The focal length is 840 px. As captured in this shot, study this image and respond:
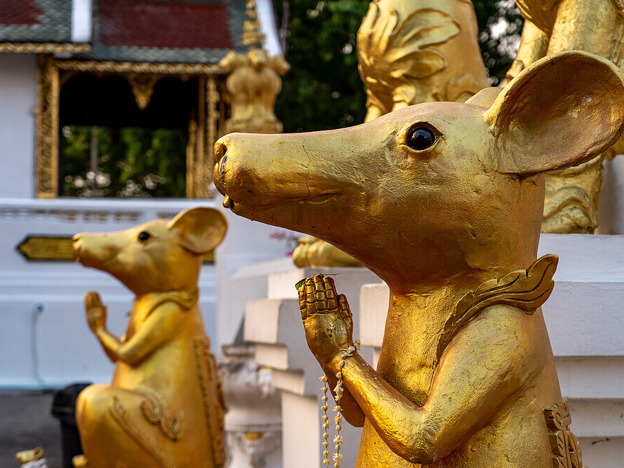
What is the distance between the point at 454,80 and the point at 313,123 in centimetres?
1130

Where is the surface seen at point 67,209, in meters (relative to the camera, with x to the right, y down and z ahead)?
(-3.06, -0.31, 10.46)

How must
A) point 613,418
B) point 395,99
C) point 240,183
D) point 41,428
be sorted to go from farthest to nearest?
point 41,428 > point 395,99 > point 613,418 > point 240,183

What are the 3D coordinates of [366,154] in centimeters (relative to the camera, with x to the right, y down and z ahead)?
(8, -12, 129)

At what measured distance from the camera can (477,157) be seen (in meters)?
1.27

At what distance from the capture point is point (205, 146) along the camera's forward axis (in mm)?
12471

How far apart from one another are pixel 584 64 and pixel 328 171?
405mm

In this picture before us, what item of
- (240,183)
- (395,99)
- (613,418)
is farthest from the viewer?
(395,99)

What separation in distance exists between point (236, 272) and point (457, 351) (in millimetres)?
4137

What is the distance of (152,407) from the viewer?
3277 mm

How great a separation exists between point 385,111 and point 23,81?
930 centimetres

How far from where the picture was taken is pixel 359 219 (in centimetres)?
130

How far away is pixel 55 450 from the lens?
21.1 ft

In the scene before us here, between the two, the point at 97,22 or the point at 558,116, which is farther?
the point at 97,22

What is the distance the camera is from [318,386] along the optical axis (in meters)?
2.71

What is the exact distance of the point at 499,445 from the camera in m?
1.25

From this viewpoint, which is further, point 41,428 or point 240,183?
point 41,428

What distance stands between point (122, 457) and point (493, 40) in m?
10.4

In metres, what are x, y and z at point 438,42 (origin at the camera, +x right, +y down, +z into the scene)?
(0.42, -0.64, 2.78)

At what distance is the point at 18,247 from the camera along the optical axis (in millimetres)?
10269

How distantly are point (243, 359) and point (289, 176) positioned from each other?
3.21 meters

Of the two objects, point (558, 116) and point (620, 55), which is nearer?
point (558, 116)

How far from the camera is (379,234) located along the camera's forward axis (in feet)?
4.28
